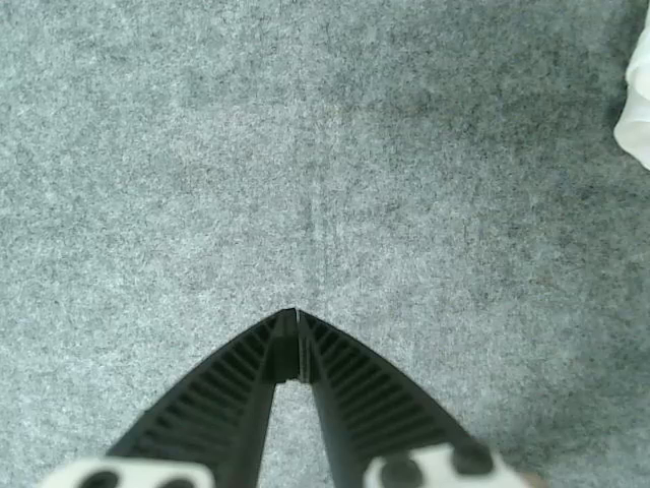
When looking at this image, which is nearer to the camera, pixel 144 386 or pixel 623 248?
pixel 623 248

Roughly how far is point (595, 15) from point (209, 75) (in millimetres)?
178

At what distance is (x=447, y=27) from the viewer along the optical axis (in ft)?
0.69

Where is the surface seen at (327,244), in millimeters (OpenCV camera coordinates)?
(2, 0, 235)

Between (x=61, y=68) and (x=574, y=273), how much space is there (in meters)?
0.28

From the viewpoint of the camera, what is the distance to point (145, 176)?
0.24 metres

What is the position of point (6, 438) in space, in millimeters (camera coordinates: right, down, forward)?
(-192, 118, 277)

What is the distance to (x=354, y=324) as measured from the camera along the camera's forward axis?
242mm

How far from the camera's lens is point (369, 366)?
0.345 ft

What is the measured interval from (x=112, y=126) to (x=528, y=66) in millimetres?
203

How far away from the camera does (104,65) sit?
0.748 feet

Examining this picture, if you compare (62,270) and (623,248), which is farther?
(62,270)

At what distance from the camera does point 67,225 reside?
9.73 inches

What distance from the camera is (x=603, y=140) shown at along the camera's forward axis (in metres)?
0.21

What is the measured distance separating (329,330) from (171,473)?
0.06 m

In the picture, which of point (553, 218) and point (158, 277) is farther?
point (158, 277)

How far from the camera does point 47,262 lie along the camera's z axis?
253 millimetres

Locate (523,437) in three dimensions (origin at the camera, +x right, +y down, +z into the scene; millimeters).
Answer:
(107, 103, 247)

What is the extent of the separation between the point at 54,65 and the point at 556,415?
0.31 metres

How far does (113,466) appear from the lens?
7.5 centimetres

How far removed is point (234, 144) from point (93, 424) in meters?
0.18
